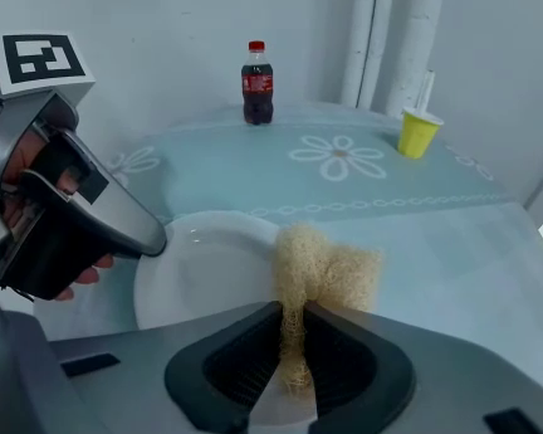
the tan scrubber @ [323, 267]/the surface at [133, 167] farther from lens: surface at [133, 167]
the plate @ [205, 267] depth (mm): 143
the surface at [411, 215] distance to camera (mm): 179
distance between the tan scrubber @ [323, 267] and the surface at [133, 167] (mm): 317
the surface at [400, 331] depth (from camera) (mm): 59
